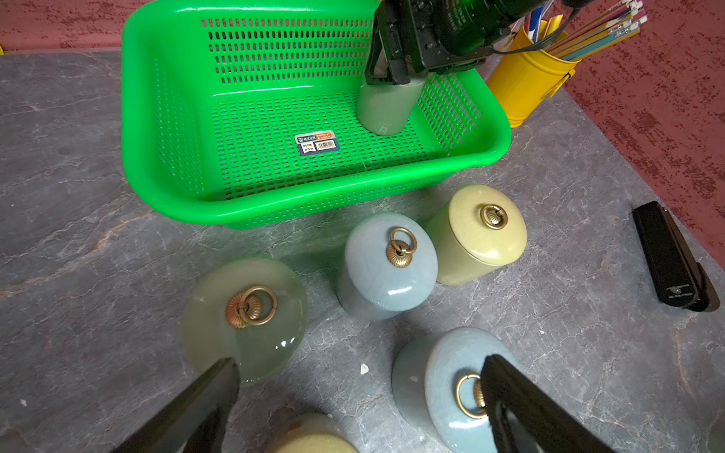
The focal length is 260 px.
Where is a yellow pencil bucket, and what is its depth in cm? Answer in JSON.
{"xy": [529, 76], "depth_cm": 37.8}
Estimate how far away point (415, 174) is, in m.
0.24
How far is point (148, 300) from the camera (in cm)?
23.7
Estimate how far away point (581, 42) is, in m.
0.34
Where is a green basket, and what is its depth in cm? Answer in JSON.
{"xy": [240, 74], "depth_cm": 34.1}
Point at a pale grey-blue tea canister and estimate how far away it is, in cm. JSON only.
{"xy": [386, 279], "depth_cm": 19.4}
